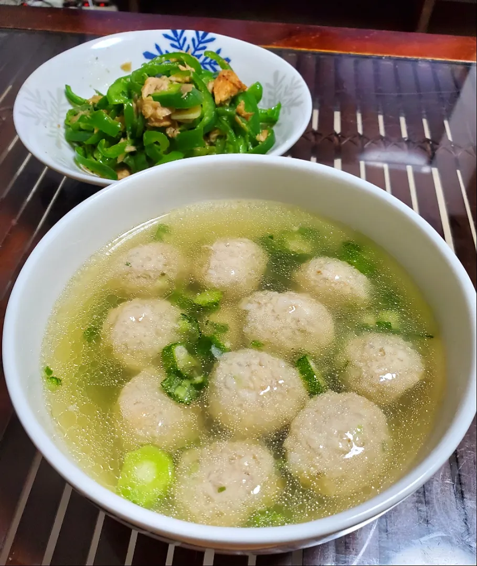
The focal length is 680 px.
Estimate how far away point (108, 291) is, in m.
0.31
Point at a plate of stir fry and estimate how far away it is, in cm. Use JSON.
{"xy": [158, 102], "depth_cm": 37.6}
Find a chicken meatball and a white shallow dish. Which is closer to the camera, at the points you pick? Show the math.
Chicken meatball: at (338, 444), depth ≈ 26.3 cm
White shallow dish: at (140, 50), depth ≈ 43.6 cm
Depths: 26.3 < 43.6
Closer: chicken meatball
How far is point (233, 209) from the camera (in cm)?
32.7
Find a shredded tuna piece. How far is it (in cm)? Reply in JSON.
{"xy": [226, 86], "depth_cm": 39.6}
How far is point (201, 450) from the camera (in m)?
0.27
